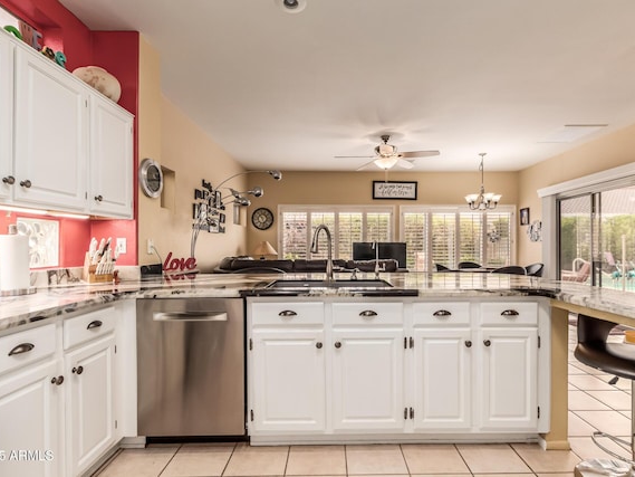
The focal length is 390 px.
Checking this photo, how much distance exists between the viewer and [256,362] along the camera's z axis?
2.23m

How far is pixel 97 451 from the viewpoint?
199 centimetres

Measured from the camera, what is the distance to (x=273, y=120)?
4941 millimetres

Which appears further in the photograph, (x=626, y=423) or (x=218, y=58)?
(x=218, y=58)

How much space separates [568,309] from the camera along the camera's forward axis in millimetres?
2057

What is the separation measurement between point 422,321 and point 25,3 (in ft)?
9.60

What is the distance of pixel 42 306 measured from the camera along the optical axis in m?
1.65

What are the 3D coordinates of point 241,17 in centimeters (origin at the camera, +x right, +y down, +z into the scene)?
(-51, -150, 271)

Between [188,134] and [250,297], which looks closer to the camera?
[250,297]

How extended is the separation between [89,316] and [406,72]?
10.1 feet

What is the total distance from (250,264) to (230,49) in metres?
2.68

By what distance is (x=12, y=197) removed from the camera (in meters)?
1.85

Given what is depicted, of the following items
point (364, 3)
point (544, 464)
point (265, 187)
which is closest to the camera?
point (544, 464)

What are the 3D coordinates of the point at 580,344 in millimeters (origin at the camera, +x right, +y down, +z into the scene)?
(1243, 500, 1820)

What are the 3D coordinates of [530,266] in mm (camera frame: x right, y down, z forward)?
(3997, 523, 7259)

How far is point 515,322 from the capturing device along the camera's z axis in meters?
2.18

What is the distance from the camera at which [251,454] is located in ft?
7.28

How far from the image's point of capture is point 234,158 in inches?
277

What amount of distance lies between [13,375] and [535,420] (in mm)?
2486

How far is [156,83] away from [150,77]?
0.37 ft

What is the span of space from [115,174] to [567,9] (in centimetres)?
314

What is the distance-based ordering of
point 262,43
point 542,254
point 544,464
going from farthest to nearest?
point 542,254 > point 262,43 > point 544,464

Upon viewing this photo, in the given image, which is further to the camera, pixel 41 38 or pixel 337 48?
pixel 337 48
